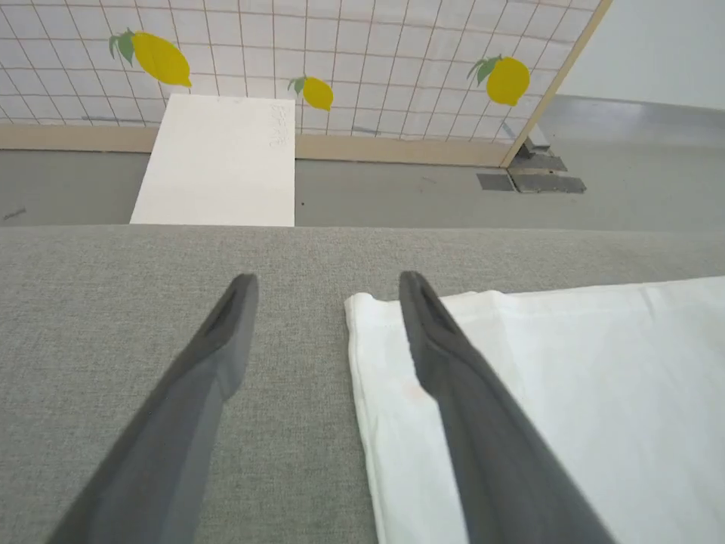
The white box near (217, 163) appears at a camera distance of 547 millimetres.
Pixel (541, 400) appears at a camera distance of 202 millimetres.
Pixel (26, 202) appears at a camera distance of 618 millimetres.
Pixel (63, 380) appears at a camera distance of 171 millimetres.
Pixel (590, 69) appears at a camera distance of 882 millimetres.
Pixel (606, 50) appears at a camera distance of 842 millimetres.
